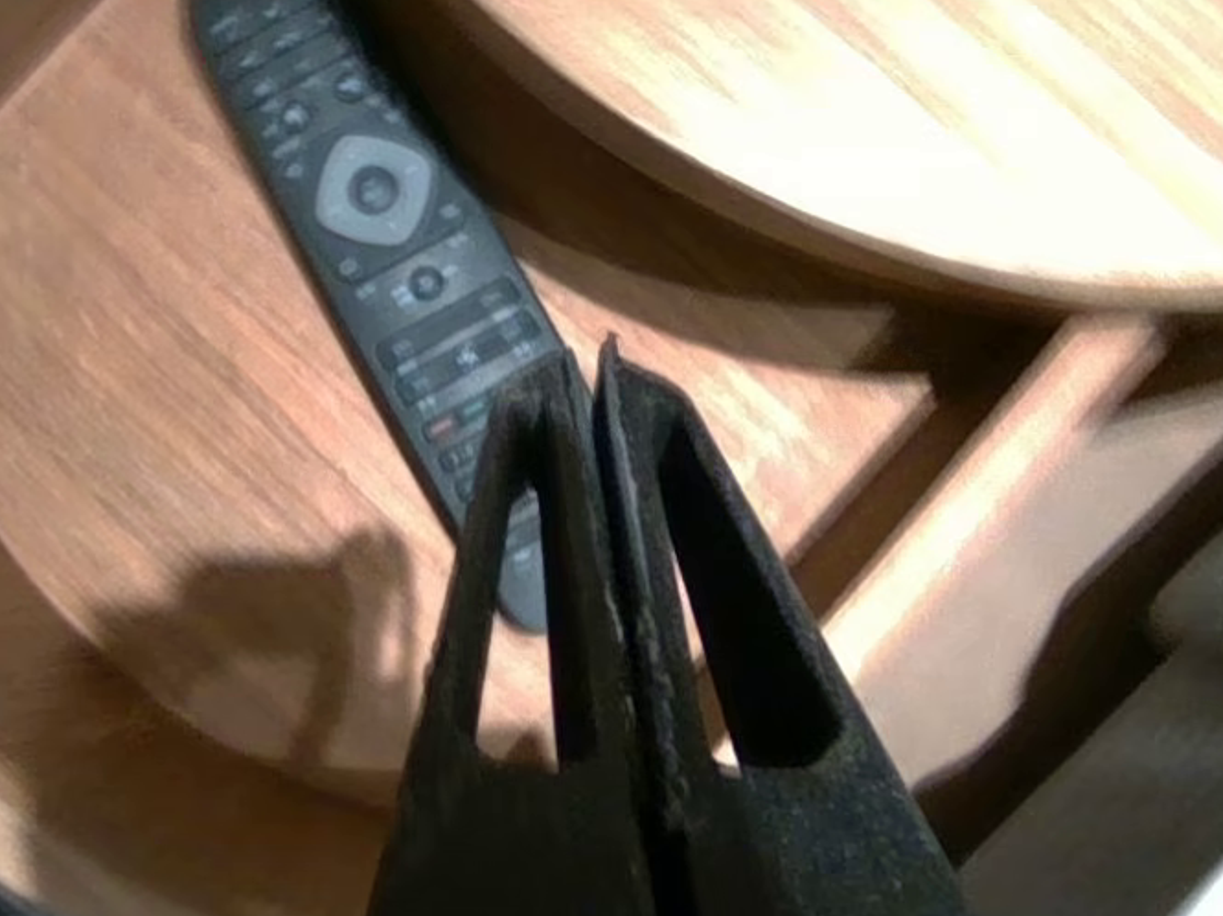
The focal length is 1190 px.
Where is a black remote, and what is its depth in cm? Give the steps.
Pixel: (444, 322)
Opposite edges: (305, 260), (459, 177)
Span in pixels = √((459 − 305)² + (260 − 177)²) = 175 px
Actual span ≈ 4.9 cm
Distance = focal length × actual span ÷ span in pixels = 1190 × 4.9 ÷ 175 = 33.3 cm
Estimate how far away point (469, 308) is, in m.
0.324
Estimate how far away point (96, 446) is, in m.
0.325
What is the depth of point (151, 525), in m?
0.322
